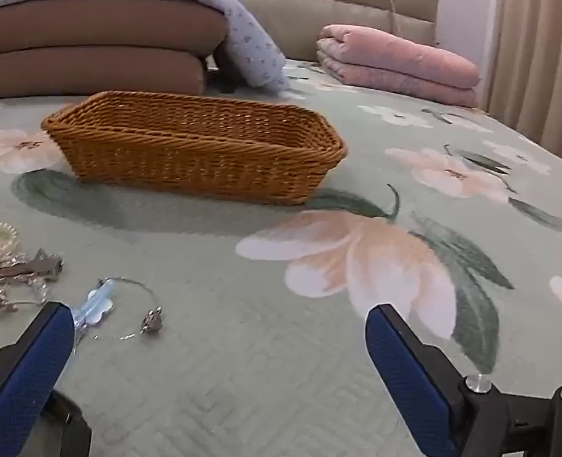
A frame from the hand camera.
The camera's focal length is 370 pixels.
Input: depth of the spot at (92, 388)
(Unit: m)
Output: about 0.155 m
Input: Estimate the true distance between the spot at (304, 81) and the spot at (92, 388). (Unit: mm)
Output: about 1149 mm
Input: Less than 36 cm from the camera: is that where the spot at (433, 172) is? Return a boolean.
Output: false
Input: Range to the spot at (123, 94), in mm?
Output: about 437 mm
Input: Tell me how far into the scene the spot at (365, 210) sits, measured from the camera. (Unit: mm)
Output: about 372 mm
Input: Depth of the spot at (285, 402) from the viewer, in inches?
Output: about 6.9 in
